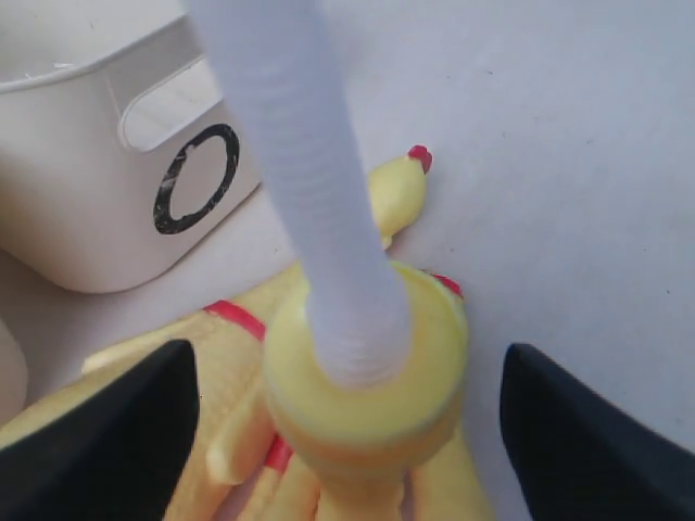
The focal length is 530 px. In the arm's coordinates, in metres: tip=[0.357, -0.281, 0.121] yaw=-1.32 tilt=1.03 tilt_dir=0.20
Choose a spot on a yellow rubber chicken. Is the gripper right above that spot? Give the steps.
Yellow rubber chicken: pixel (237, 439)
Going straight down, the gripper lands at: (353, 378)
Error right in the image ≈ -0.034 m
Error up in the image ≈ 0.015 m, after correcting for the viewing angle (in raw pixels, the point is below the landing spot)
Image right, in the arm's axes = (cos(yaw), sin(yaw)) = (cos(-1.32), sin(-1.32)) = (0.248, -0.969)
Image up, in the arm's axes = (-sin(yaw), cos(yaw)) = (0.969, 0.248)
Move = error right × image right + error up × image up = -0.034 × (0.248, -0.969) + 0.015 × (0.969, 0.248) = (0.006, 0.037) m
Target = tip + move = (0.357, -0.281) + (0.006, 0.037) = (0.363, -0.244) m
Distance to move = √(0.006² + 0.037²) = 0.037 m
Lined up (within 0.02 m)? 0.037 ≥ 0.02, so no
